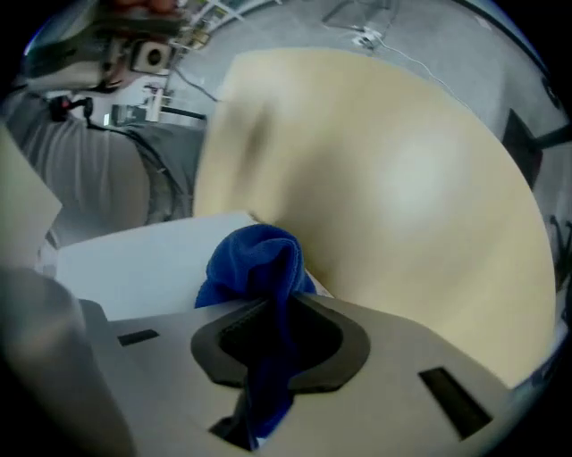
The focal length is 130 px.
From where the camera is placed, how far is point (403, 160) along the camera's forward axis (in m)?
0.133

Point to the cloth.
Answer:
(254, 269)
